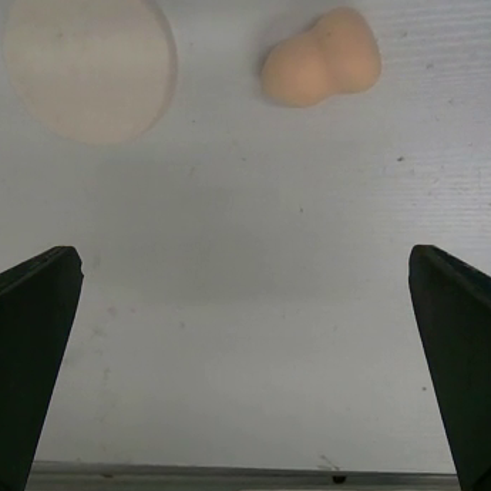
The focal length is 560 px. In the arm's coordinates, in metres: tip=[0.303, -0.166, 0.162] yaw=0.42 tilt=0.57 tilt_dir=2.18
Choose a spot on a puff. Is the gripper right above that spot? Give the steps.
Puff: pixel (90, 56)
Where the gripper would land: (284, 135)
Error right in the image ≈ -0.096 m
Error up in the image ≈ 0.042 m
Image right, in the arm's axes = (cos(yaw), sin(yaw)) = (cos(0.42), sin(0.42)) = (0.913, 0.408)
Image up, in the arm's axes = (-sin(yaw), cos(yaw)) = (-0.408, 0.913)
Move = error right · image right + error up · image up = -0.096 · (0.913, 0.408) + 0.042 · (-0.408, 0.913) = (-0.105, -0.001) m
Goal = tip + move = (0.303, -0.166) + (-0.105, -0.001) = (0.198, -0.167) m
Distance to move = √((-0.105)² + (-0.001)²) = 0.105 m
Lined up (within 0.02 m)? 0.105 ≥ 0.02, so no
